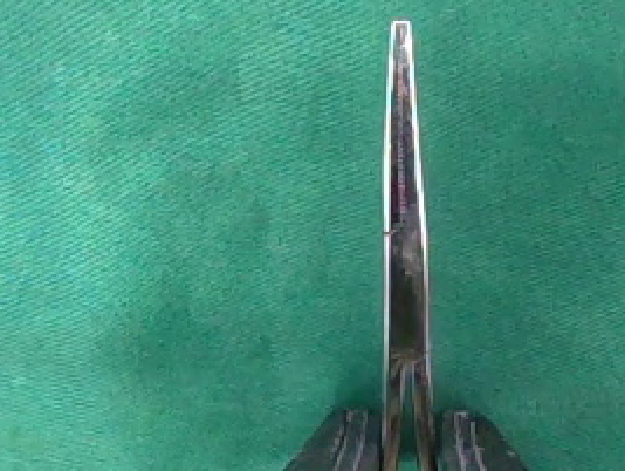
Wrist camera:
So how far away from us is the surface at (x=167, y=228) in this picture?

13.2 cm or so.

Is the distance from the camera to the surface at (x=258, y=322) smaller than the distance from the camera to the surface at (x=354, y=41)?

No.

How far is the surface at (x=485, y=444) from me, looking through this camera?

Approximately 12.2 cm.

